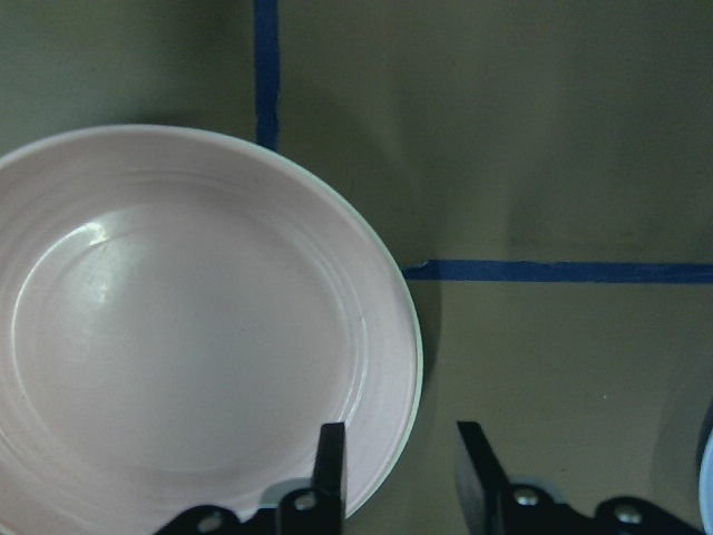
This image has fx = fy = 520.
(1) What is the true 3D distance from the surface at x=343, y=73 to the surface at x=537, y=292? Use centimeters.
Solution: 13.6 centimeters.
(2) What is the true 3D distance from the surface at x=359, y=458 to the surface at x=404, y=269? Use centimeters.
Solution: 9.4 centimeters.
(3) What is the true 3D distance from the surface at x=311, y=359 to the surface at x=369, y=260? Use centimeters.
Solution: 6.1 centimeters.
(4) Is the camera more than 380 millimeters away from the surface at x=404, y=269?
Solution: No.
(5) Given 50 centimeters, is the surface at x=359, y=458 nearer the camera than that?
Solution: Yes.
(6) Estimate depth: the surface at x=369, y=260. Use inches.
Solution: 8.5 inches.
